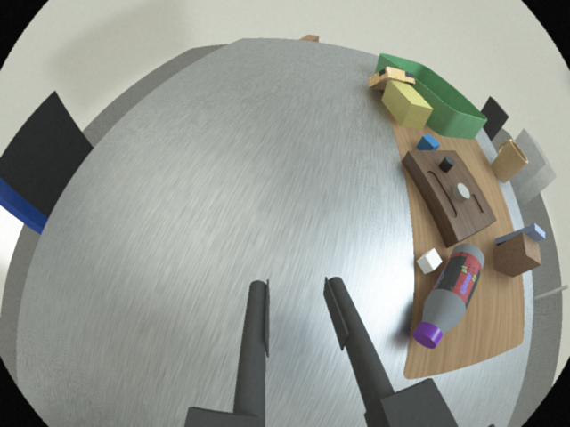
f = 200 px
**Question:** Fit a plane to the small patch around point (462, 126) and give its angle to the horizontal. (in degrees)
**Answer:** 90

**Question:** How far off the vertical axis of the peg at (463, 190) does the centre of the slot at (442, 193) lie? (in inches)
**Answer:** 1.5

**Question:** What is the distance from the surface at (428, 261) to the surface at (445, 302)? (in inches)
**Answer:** 2.1

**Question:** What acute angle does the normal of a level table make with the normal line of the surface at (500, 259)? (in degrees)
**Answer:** 90

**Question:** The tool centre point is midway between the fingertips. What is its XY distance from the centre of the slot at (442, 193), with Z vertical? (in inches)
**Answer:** 9.3

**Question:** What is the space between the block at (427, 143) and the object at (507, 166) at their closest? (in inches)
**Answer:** 9.1

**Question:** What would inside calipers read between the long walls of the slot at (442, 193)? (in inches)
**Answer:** 0.8

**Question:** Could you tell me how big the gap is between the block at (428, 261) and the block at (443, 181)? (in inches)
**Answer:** 1.5

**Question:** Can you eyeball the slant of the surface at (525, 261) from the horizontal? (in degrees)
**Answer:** 90

